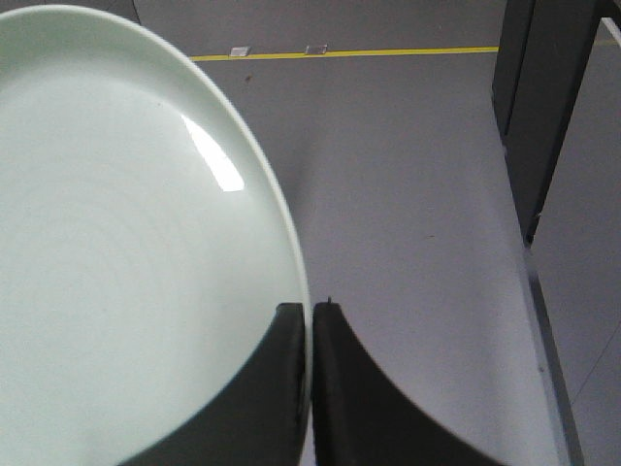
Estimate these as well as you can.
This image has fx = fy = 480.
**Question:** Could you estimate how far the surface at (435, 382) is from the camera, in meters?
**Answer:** 1.177 m

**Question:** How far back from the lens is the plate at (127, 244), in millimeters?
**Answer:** 155 mm

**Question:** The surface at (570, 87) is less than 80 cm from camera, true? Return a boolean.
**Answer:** False

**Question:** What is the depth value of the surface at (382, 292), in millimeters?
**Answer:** 1389 mm

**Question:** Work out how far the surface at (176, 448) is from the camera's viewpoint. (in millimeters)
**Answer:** 61 mm

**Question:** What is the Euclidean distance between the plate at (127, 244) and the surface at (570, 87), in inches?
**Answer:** 46.3 in

